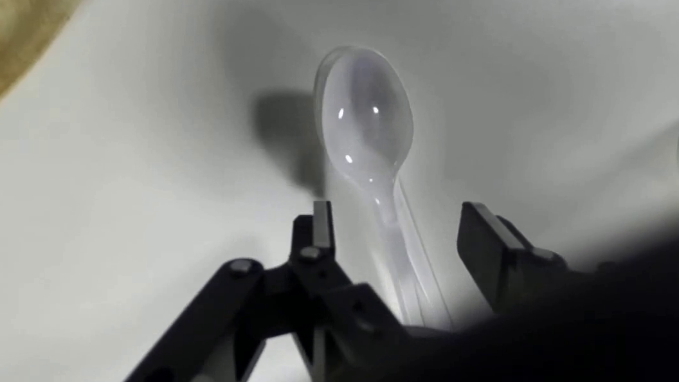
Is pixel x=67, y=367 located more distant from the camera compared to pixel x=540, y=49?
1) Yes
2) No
2)
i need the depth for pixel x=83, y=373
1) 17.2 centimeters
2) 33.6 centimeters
1)
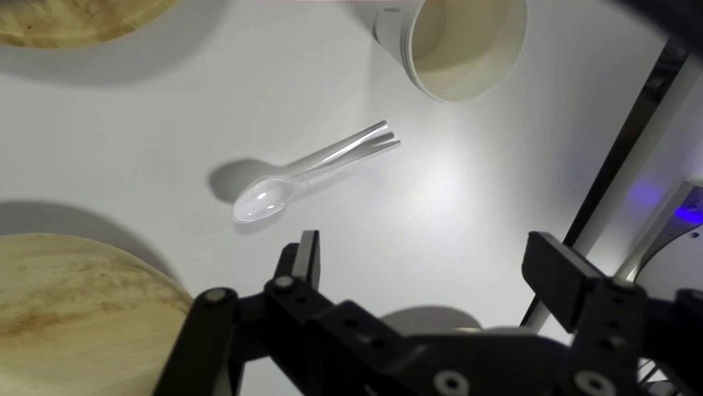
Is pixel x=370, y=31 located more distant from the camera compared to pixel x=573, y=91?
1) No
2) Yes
1)
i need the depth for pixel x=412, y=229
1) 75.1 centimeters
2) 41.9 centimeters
2)
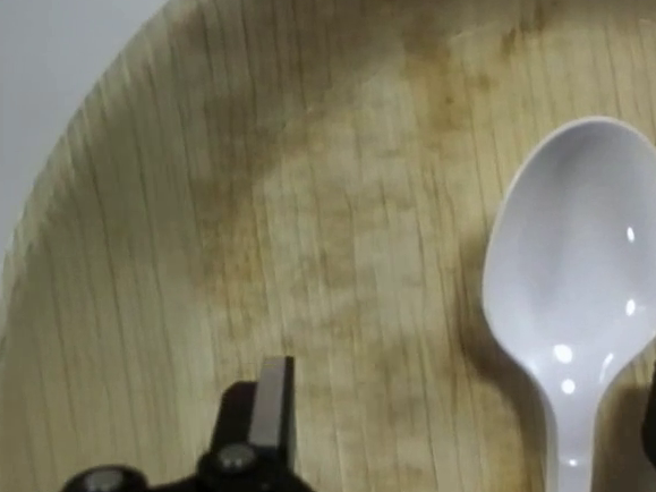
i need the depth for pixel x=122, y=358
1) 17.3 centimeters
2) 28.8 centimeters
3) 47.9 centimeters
1)
